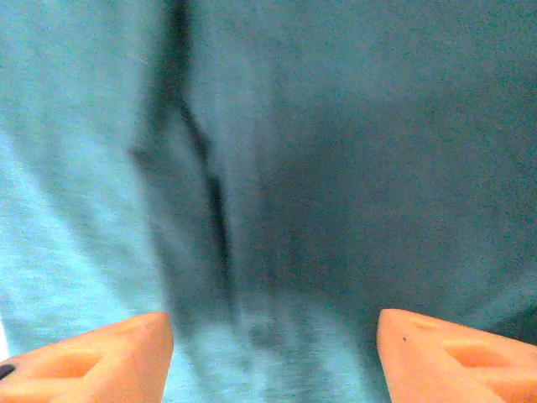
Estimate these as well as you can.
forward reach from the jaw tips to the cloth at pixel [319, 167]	2 inches.
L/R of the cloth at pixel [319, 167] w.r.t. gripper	Right.
